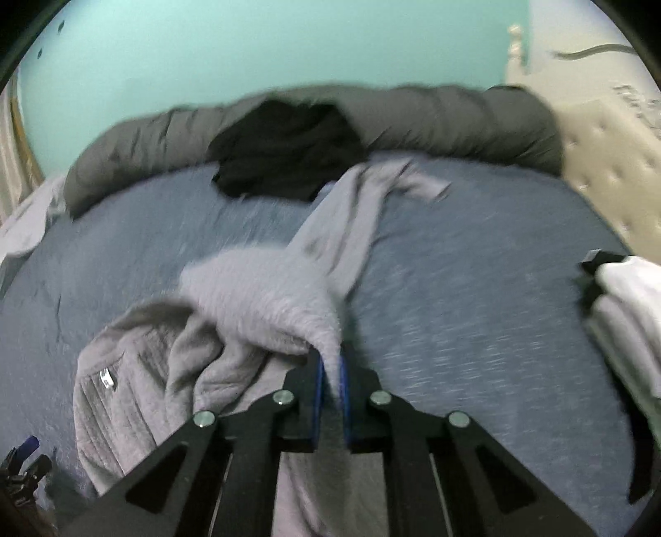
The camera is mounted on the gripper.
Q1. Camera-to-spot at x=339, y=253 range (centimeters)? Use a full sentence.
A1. The range from the camera to the spot at x=339, y=253 is 32.5 cm.

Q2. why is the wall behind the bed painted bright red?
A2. it isn't red, the wall behind the bed is a pale turquoise green.

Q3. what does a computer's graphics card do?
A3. it renders the images and video that get shown on the screen.

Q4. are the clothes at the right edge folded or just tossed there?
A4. they're folded and stacked in a pile.

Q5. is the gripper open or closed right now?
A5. mostly closed, pinching grey fabric

